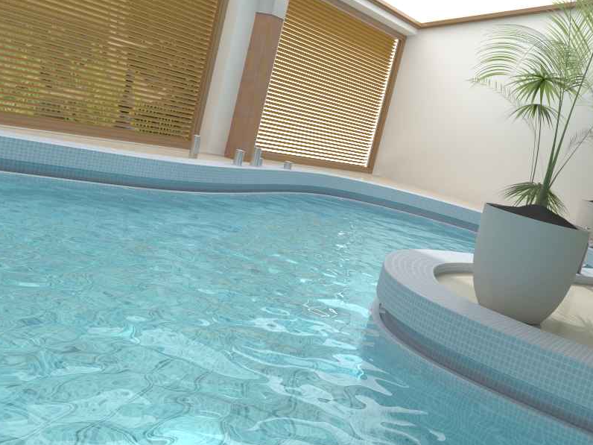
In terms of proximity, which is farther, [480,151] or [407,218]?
[480,151]

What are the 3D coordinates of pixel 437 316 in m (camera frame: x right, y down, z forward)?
(0.79, 0.52, 3.66)

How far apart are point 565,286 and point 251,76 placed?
6.78 metres

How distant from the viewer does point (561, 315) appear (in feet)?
14.8

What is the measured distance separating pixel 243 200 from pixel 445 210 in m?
4.04

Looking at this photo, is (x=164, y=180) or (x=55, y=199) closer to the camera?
(x=55, y=199)

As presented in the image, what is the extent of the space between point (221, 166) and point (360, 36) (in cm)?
618

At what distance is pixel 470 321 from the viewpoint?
351cm

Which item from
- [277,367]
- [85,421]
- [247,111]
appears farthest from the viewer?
[247,111]

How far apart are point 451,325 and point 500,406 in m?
0.50

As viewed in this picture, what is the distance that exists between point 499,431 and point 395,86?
38.1 ft

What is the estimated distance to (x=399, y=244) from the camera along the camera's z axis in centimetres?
746

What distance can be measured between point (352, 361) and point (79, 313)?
138cm

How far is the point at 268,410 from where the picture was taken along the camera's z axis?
268cm

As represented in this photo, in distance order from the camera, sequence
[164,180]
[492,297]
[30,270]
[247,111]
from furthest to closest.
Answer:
1. [247,111]
2. [164,180]
3. [492,297]
4. [30,270]

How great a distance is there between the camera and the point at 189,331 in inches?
131

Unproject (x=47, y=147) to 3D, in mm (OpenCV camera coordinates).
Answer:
(-2347, -712, 6322)

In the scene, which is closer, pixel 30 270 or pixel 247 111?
pixel 30 270

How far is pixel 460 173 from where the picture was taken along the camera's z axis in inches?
514

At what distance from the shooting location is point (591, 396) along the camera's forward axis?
3.15m

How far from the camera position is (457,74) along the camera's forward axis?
13075 mm

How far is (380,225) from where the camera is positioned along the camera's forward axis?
863 centimetres

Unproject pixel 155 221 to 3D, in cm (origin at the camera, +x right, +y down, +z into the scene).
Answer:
(-119, -1, 566)
